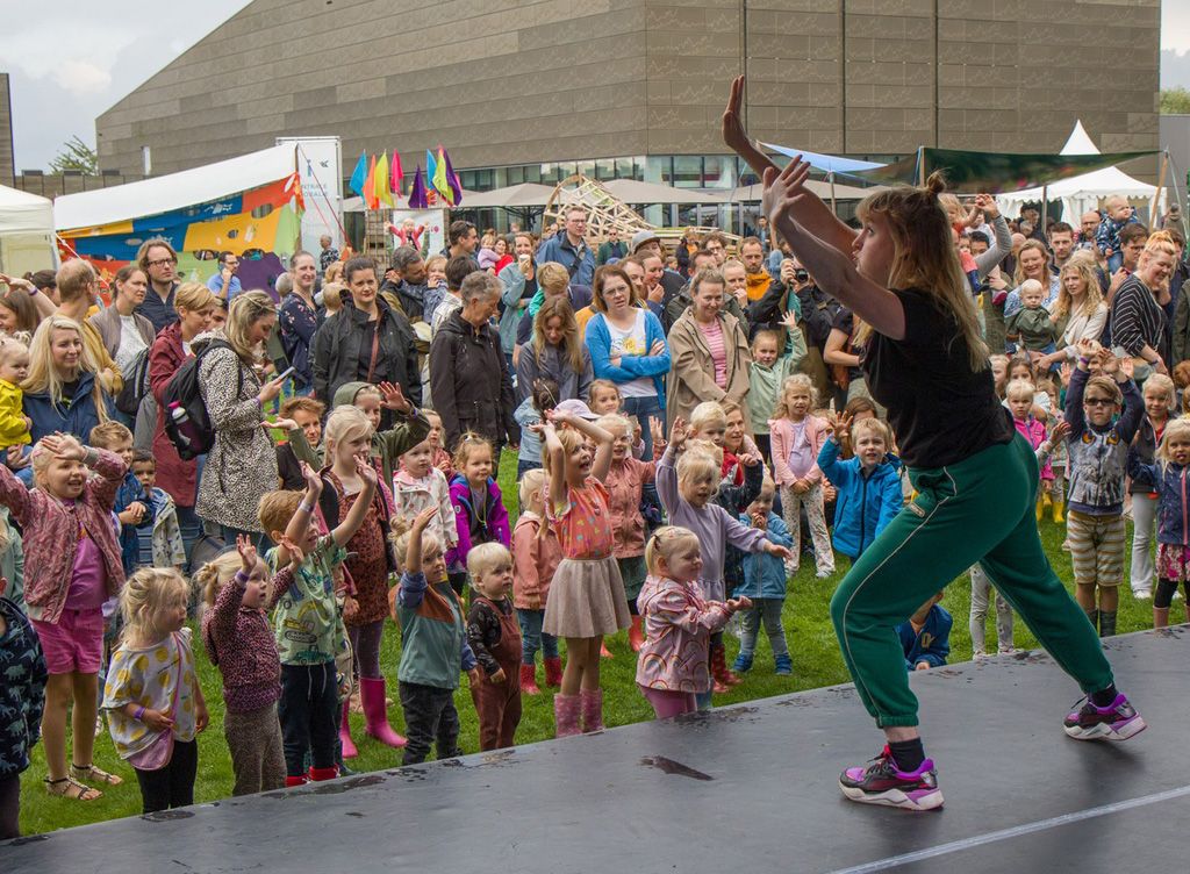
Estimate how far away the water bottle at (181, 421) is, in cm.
725.0
